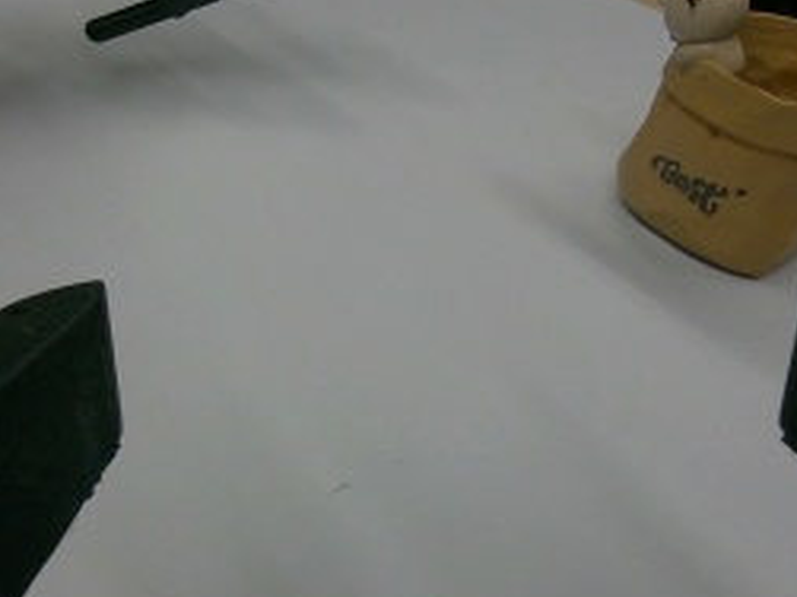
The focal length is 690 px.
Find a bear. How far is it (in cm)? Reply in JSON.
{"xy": [706, 1], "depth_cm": 23.3}
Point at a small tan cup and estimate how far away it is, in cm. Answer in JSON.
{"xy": [738, 160], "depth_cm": 24.4}
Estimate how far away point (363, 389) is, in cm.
22.7
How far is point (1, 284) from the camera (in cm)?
26.3
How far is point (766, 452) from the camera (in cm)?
21.0
